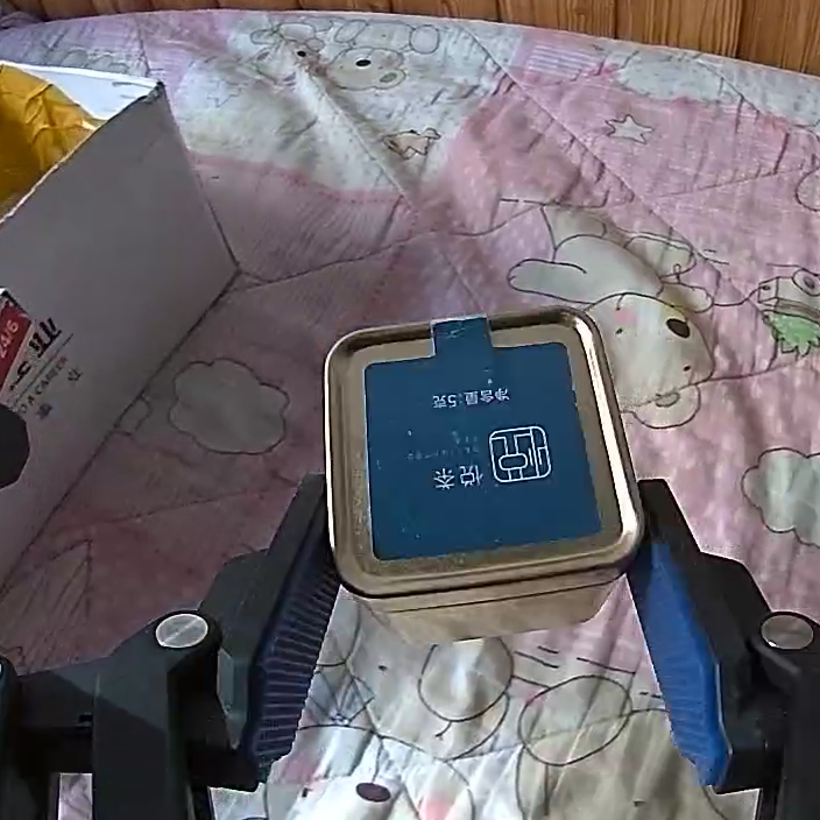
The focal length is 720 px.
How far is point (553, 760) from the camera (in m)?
0.20
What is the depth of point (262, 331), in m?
0.34
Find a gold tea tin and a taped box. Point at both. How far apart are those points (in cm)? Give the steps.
Gold tea tin: pixel (480, 467), depth: about 10.9 cm
Taped box: pixel (118, 220), depth: about 27.4 cm
Offset across the image: about 16.5 cm
Depth offset = 27.4 - 10.9 = 16.5 cm
Total distance = sqrt(offset across the image^2 + depth offset^2) = sqrt(16.5^2 + 16.5^2) = 23.3 cm
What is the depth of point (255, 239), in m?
0.38
